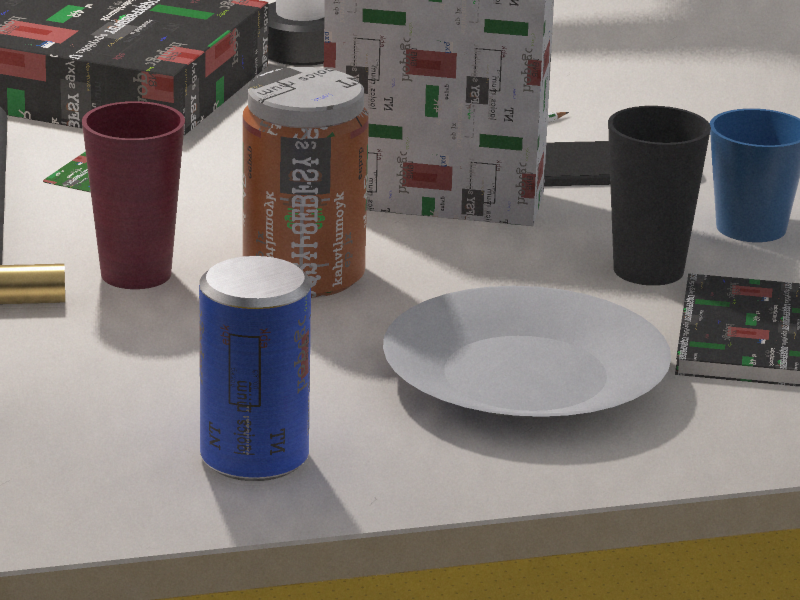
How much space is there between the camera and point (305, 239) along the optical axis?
1.834 m

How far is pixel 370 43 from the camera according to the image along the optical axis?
1.937m

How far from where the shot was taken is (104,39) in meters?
2.137

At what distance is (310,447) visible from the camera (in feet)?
5.484

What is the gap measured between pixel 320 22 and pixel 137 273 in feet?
1.505

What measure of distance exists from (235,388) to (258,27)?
2.209ft

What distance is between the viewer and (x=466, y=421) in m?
1.707

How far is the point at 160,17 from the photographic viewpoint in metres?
2.186

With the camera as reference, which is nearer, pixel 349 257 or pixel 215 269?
pixel 215 269

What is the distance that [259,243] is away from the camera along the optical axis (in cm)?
184.9

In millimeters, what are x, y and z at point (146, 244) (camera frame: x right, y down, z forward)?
(-172, -38, 1849)

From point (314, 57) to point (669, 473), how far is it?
27.98 inches

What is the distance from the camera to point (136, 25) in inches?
85.34

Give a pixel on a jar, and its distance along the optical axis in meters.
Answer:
(307, 174), 1.814 meters

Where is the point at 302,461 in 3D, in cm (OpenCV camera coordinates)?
(-5.9, 9.7, 164.2)

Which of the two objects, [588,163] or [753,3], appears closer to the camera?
[588,163]

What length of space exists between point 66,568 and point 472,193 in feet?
1.792

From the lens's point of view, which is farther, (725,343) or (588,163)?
(588,163)
